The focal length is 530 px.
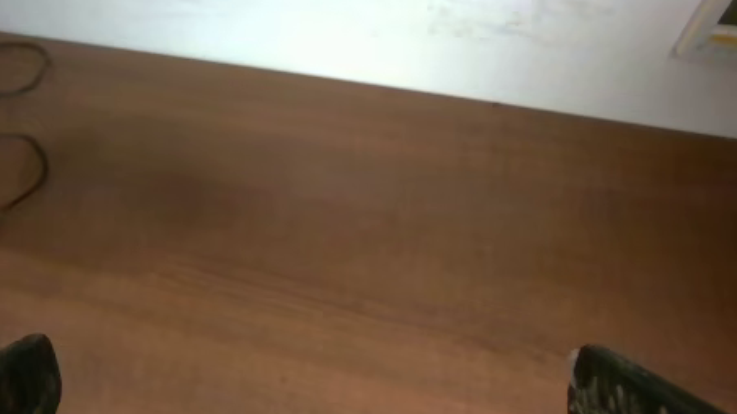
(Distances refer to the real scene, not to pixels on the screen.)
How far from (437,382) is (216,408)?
240 millimetres

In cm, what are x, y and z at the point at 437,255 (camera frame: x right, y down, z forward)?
(8.7, 6.1, 69.5)

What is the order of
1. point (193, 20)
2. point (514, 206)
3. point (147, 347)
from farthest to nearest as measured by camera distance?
point (193, 20), point (514, 206), point (147, 347)

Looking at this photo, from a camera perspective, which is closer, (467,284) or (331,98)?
(467,284)

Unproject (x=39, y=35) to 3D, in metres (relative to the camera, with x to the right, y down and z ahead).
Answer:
(-0.608, -0.318, 0.905)

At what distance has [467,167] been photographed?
787 mm

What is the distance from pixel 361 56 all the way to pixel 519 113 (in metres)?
0.27

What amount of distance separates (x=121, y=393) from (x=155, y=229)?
21.4 centimetres

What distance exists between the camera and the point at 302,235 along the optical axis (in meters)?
0.70

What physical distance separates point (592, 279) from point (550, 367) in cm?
13.8

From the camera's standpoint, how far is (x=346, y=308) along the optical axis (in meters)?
0.64

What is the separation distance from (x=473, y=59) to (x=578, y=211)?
270 millimetres

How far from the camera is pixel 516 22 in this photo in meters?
0.76

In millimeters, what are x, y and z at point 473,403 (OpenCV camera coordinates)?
(110, 208, 589)

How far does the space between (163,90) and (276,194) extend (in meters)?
0.30

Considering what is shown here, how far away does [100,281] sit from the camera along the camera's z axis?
63.4 cm

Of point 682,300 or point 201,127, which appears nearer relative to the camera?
point 682,300

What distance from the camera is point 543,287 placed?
679 mm

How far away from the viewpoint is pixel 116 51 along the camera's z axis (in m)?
0.90

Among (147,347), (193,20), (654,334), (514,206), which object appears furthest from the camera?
(193,20)

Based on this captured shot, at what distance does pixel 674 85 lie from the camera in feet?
2.63

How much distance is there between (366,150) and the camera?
79.4 centimetres

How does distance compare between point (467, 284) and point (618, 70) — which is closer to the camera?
point (467, 284)
